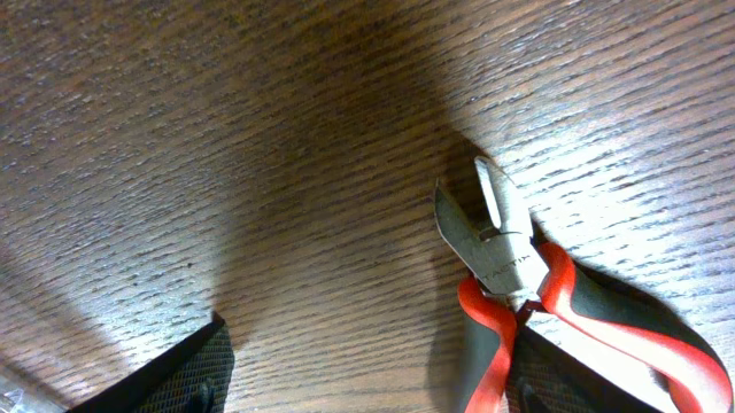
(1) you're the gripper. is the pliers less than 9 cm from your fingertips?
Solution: Yes.
